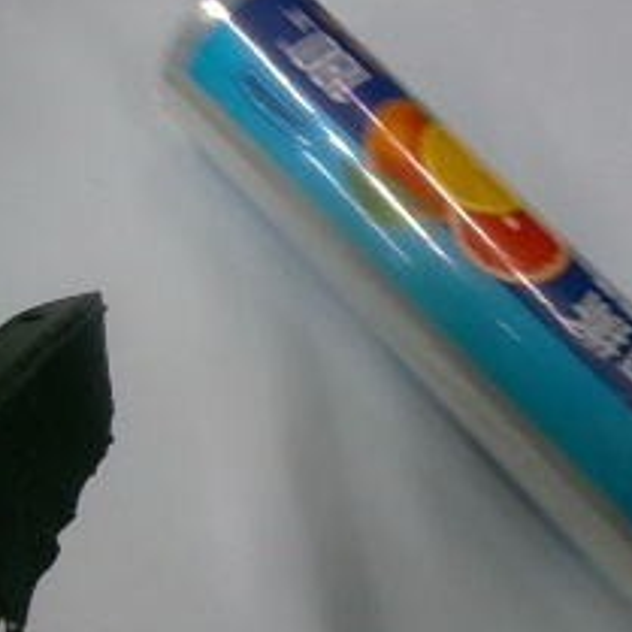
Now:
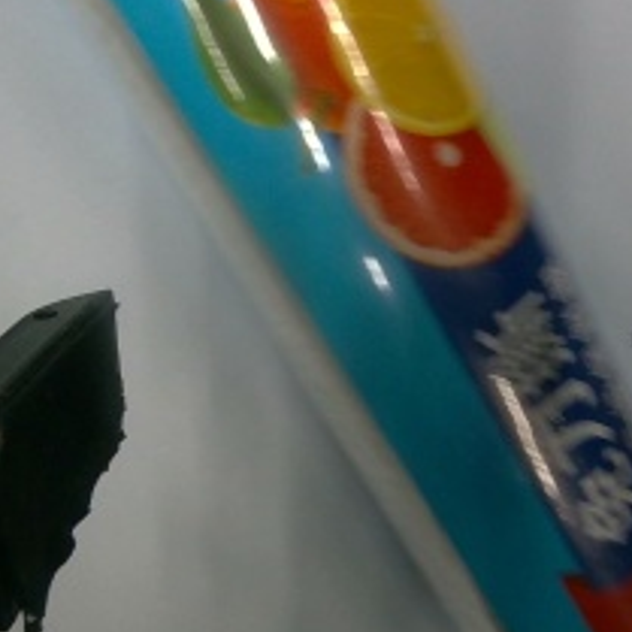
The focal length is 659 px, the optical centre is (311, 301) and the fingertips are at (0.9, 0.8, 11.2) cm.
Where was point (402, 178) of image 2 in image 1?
[487, 238]
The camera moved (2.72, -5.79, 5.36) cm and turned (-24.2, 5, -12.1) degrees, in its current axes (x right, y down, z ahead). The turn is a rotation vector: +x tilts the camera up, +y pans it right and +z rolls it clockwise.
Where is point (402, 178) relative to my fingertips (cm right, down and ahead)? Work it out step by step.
In image 1: (487, 238)
Lens distortion: small
Corrected for the turn = (487, 238) rotated by (24.2, -5, 12.1) degrees = (487, -28)
Parallax in y = -28 − 178 = -206 px
Pixels from centre = -28 − 301 = -329 px
Depth = (focal length × move down − pixels from centre × move ahead) ÷ parallax = (659 × (-5.79) − (-329) × 5.36) ÷ (-206) = (-3815.61 − (-1763.44)) ÷ (-206) = -2052.17 ÷ (-206) = 10.0 cm
Right of the camera = (x − centre x) × depth ÷ focal length = (402 − 311) × 10.0 ÷ 659 = 1.4 cm
Down from the camera = (y − centre y) × depth ÷ focal length = (178 − 301) × 10.0 ÷ 659 = -1.9 cm
Offset = (right, down, depth) − fingertips = (1.4, -1.9, 10.0) − (0.9, 0.8, 11.2) = (0.5, -2.7, -1.2) cm
Between the fingers? no
